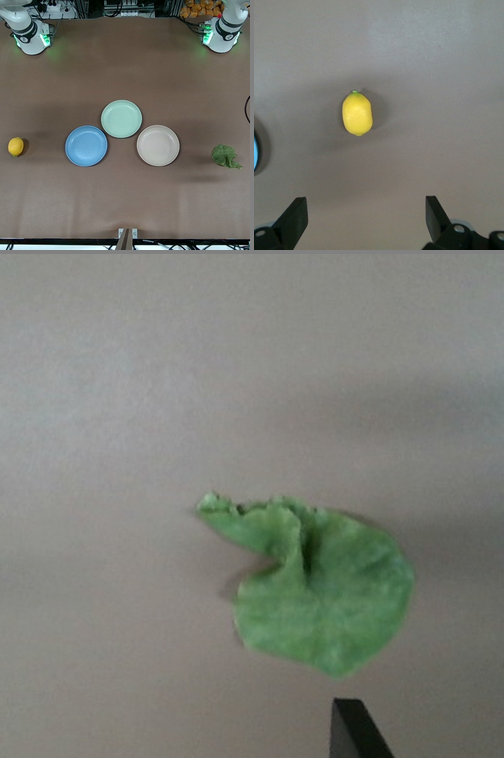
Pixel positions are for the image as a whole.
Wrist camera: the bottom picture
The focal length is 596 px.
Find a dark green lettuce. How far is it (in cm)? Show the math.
Location: (318, 587)
Edges: (270, 652), (319, 508)
Apparent size = sqrt((319 - 270)**2 + (652 - 508)**2) = 152 px
Real size ~ 9.9 cm
Distance from the camera = focal length * real size / apparent size = 596 * 9.9 / 152 = 38.8 cm
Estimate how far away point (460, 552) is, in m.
0.368
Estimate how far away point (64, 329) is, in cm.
36.9
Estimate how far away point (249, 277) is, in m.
0.354
